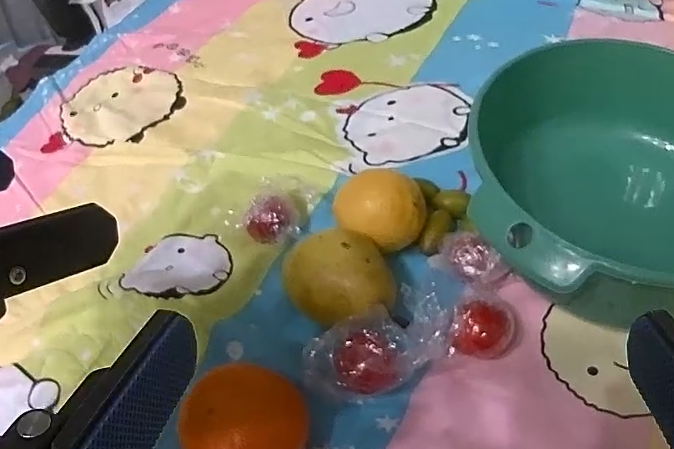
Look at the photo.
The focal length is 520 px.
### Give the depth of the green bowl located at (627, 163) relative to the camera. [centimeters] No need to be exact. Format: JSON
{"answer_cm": 35}

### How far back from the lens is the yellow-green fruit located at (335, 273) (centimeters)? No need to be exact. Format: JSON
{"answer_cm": 25}

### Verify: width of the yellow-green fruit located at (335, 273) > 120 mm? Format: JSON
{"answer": false}

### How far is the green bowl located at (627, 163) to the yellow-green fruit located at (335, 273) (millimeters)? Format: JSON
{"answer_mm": 224}

